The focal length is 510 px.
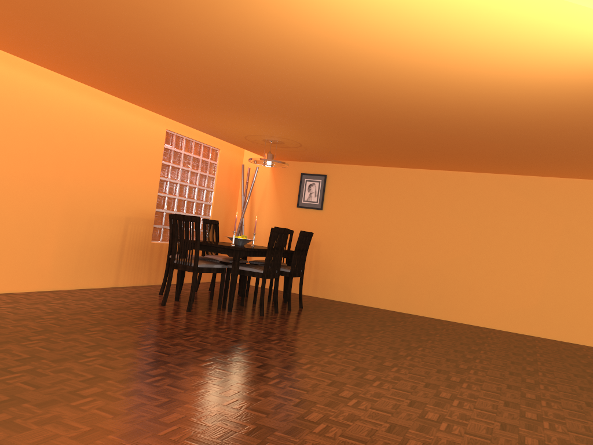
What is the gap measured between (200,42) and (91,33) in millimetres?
637

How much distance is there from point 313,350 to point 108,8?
2.34m

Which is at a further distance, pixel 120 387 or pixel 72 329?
pixel 72 329

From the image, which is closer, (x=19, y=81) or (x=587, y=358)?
(x=19, y=81)

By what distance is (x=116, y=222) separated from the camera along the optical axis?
200 inches

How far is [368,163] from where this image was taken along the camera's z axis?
616cm

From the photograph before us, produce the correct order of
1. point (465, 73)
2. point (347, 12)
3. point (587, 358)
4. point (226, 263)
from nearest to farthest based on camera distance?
point (347, 12) → point (465, 73) → point (587, 358) → point (226, 263)

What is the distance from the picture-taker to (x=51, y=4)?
2.50 m

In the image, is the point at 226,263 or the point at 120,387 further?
the point at 226,263

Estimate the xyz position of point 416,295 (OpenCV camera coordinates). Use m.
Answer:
(1.40, 0.86, 6.02)

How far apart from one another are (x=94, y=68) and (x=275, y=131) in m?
1.84

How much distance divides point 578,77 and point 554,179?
3.24 meters

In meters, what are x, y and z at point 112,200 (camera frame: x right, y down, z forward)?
(-1.79, -0.22, 5.00)

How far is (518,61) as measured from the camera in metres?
2.48

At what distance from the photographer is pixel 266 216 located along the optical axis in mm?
6910

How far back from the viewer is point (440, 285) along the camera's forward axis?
5918 mm

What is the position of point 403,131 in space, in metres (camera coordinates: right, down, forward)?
(0.89, -0.75, 4.27)

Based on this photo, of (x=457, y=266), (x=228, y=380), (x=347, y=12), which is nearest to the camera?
(x=347, y=12)

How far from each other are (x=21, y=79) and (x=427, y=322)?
14.5 ft

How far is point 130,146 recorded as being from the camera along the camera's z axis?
5137 millimetres

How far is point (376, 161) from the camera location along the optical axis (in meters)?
5.95

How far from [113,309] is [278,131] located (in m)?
2.21

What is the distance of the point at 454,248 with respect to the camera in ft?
19.3
